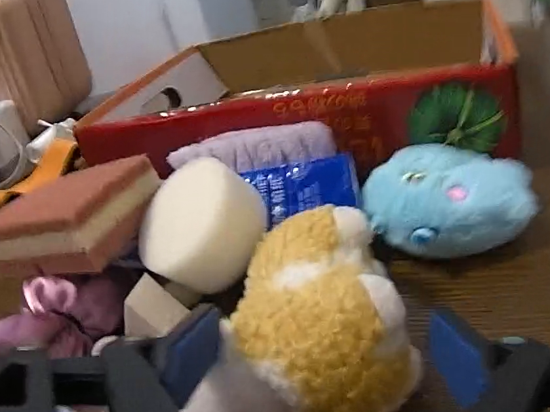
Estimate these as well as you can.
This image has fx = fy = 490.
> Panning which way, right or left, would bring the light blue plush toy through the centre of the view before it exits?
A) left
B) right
B
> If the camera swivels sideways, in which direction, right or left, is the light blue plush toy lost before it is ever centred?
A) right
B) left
B
